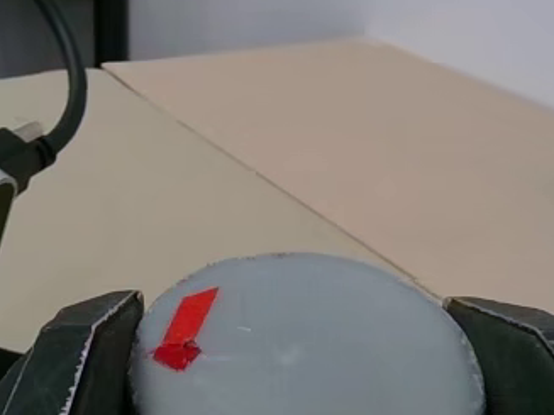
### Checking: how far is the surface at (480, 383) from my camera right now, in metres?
0.085

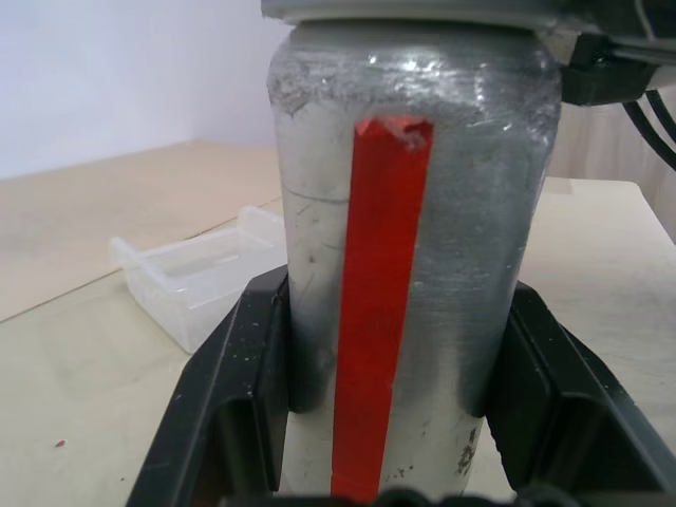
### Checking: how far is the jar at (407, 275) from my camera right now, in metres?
0.060

